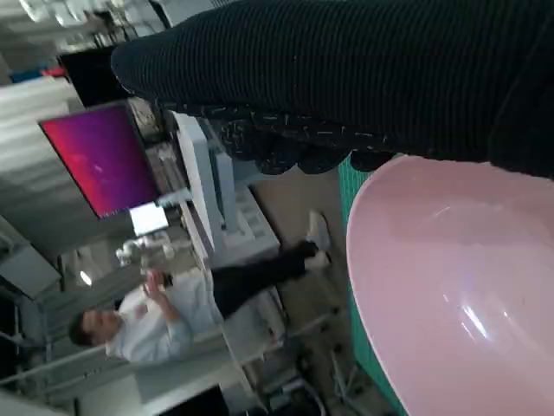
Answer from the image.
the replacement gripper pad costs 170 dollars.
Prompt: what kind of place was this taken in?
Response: an indoor lab or workshop

Prompt: Which is further into the scene, the spot at (165, 316) or the bowl at (459, 287)?
Response: the spot at (165, 316)

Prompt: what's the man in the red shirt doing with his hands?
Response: his shirt isn't red, it's a light whitish color, and he's holding his hands together in front of him.

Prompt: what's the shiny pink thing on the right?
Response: a bowl

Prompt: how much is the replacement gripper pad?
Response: 170 dollars

Prompt: Camera-to-point (420, 204) range?
Response: 19.8 centimetres

